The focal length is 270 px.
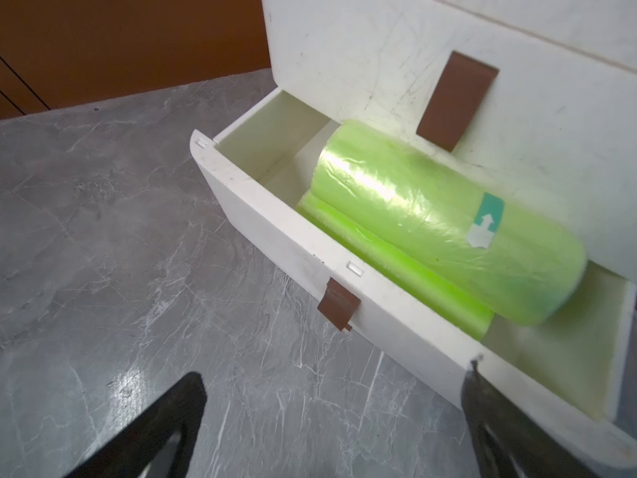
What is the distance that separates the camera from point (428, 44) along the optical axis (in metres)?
0.116

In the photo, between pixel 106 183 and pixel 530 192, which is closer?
pixel 530 192

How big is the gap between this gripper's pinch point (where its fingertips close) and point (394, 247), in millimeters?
85

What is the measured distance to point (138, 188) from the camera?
34.7cm

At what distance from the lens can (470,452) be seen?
0.733ft

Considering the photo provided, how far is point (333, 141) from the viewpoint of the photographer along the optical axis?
14.6 cm

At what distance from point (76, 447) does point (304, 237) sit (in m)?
0.260

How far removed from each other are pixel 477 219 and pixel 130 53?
0.548 metres

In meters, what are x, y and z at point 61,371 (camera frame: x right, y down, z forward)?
(-0.232, 0.111, 0.255)

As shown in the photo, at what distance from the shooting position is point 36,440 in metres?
0.232

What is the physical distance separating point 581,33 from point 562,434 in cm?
14.2

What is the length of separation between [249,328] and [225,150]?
16.2cm

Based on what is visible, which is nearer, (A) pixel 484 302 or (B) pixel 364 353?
(A) pixel 484 302

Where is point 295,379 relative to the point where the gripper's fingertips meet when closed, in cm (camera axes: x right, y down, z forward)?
(-2.6, 7.1, 15.3)

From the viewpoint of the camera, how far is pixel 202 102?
1.376ft

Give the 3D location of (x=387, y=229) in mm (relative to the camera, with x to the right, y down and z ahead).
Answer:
(37, -5, 142)

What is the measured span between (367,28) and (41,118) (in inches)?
20.08

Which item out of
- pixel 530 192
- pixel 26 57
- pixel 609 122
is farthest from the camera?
pixel 26 57

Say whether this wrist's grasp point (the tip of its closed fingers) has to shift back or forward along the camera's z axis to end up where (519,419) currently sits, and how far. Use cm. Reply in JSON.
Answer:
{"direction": "back", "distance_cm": 2.7}

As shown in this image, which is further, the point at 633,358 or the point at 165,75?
the point at 165,75

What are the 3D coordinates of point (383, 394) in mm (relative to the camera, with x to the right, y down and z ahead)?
(59, 132, 243)

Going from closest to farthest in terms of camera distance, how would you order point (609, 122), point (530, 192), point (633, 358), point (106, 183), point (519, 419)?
point (519, 419) < point (609, 122) < point (530, 192) < point (633, 358) < point (106, 183)

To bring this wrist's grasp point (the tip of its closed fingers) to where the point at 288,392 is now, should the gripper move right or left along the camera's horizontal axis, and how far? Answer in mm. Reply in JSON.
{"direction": "left", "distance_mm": 32}

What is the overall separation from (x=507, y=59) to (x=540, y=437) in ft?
0.391

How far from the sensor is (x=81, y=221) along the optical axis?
1.069 feet

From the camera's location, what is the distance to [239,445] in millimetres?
228

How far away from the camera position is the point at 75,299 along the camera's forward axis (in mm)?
284
